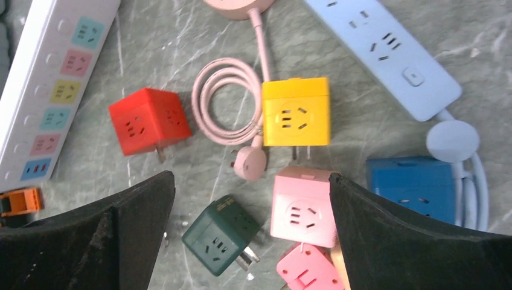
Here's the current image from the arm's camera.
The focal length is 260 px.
Is the red cube adapter at (150,123) narrow enough for the fingers, given they open to 0.1 m?
=> yes
Which way must the red cube adapter at (150,123) move to be centred horizontally in the photo, right or left?
=> right
Does the green adapter at (219,235) measure under 0.05 m across?
=> no
Vertically in the image, from the green adapter at (219,235) to the red cube adapter at (150,123): up or down?
=> up
